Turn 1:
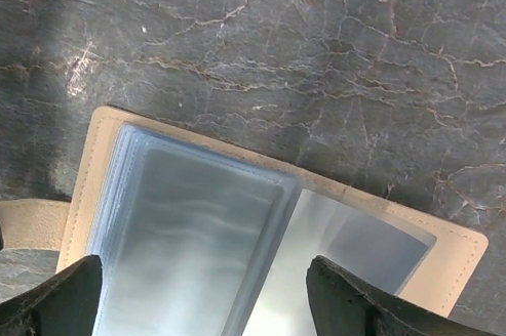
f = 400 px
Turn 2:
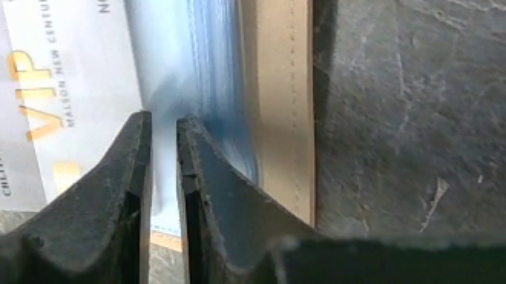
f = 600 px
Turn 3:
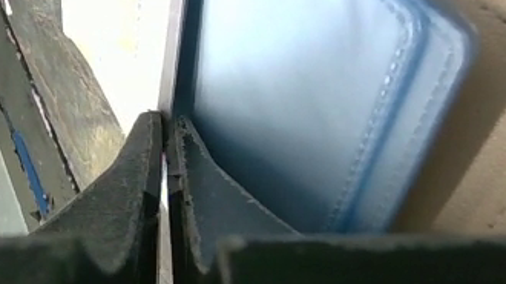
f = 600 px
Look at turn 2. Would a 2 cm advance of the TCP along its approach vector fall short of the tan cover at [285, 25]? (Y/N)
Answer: N
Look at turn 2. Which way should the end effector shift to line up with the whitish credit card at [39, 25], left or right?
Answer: left
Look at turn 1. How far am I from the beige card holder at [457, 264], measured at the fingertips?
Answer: around 11.8 cm
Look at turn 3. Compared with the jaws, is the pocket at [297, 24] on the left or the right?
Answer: right
